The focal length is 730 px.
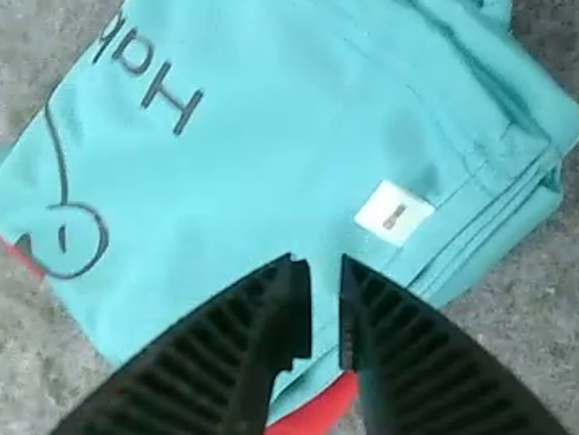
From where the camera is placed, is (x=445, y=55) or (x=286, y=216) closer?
(x=445, y=55)

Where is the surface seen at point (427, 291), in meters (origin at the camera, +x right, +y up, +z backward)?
(0.039, -0.021, -0.208)

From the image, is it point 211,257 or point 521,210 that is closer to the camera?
point 521,210

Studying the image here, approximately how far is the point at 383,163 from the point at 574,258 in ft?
0.301

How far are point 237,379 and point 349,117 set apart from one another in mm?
118

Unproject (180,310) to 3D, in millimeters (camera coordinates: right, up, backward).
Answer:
(-35, -30, -249)

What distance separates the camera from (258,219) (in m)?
0.229

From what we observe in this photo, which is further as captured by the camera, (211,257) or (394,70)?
(211,257)

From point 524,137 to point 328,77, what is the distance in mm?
59

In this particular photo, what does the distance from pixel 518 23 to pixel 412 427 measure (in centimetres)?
18.4

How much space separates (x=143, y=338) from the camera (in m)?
0.257

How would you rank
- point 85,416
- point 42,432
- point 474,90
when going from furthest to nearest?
1. point 42,432
2. point 474,90
3. point 85,416

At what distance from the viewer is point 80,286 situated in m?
0.263

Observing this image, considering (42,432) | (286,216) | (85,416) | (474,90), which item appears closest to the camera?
(85,416)

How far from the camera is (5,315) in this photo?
0.304 metres

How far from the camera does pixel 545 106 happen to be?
0.592 feet

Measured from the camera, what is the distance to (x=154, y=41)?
22.8 cm

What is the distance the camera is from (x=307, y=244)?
0.727 ft

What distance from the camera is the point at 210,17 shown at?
0.717 feet

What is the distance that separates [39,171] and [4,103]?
52 millimetres

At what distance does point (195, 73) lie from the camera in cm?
22.4

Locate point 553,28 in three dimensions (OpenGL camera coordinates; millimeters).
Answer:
(89, 64, -238)

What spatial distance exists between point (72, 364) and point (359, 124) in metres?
0.163
